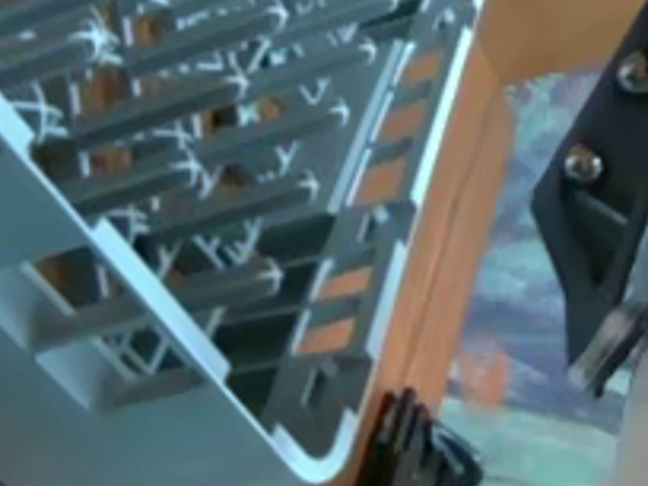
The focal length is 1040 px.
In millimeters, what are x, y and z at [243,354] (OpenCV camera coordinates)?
(-31, 47, 462)

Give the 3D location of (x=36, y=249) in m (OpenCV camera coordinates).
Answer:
(-0.078, 0.002, 0.324)

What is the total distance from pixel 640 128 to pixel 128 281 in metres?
0.191

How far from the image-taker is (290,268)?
0.479m

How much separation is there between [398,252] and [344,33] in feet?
0.543

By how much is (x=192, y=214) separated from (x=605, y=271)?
34.4 centimetres

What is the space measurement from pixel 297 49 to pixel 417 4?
126 mm

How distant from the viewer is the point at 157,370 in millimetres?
359

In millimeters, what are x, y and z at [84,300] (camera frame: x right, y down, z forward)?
(-69, 17, 343)

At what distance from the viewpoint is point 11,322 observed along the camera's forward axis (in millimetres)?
348

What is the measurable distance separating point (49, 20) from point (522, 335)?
1.709ft

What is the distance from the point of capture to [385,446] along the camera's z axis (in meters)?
0.602

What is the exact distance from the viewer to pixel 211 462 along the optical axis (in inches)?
14.75

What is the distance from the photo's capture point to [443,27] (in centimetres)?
63.0

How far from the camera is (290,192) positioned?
19.32 inches

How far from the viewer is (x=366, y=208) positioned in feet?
1.631

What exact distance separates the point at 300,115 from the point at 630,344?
1.269 feet

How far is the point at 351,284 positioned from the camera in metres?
0.495
